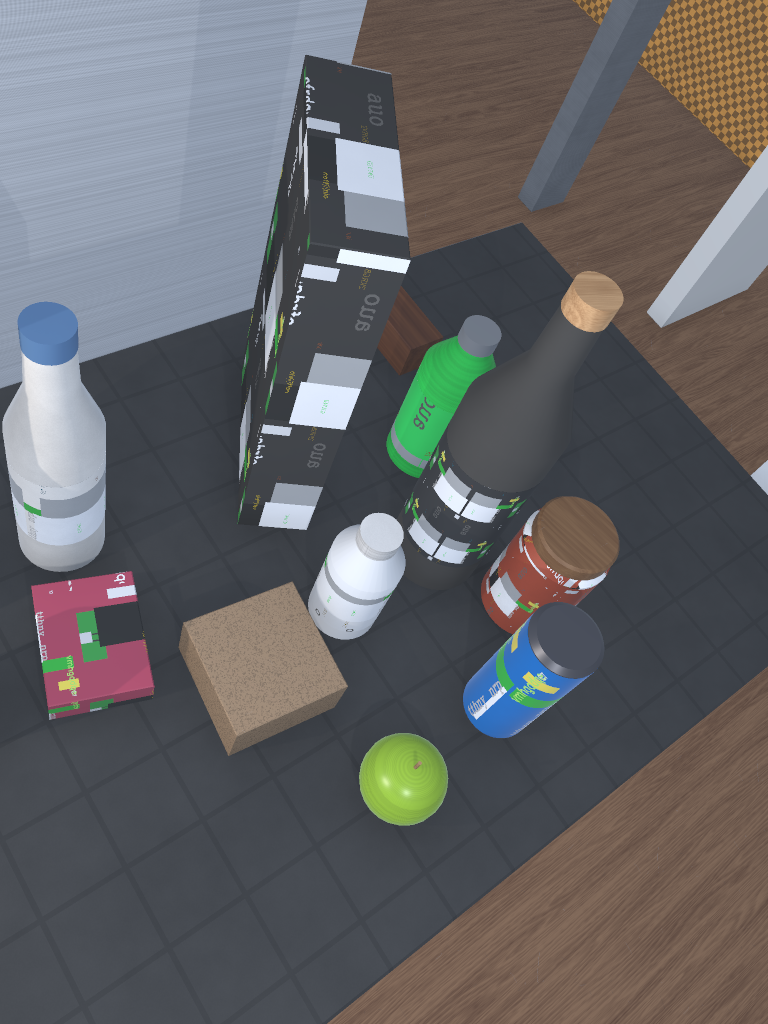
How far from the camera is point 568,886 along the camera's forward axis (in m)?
1.58

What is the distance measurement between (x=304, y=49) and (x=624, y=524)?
701mm

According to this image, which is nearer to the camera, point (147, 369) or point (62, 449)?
point (62, 449)

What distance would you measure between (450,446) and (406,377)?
0.24 m

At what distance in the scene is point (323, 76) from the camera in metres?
0.54

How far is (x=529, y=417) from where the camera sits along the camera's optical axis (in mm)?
554

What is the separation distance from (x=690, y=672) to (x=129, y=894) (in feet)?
1.53

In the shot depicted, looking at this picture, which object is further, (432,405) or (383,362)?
(383,362)

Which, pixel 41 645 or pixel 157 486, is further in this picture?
pixel 157 486

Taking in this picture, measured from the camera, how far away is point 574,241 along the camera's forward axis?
99.77 inches

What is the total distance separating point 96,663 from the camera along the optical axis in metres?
0.59

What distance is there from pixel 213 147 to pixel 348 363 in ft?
2.31

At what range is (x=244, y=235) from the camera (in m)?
1.29

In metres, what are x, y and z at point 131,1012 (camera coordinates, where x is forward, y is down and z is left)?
(0.523, 0.292, 0.147)

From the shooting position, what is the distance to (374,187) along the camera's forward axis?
0.50 m

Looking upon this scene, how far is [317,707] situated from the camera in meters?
0.62

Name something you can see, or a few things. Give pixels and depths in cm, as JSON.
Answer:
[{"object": "box", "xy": [92, 644], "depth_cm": 60.1}]

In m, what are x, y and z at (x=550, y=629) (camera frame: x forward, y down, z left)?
(0.575, 0.075, -0.107)
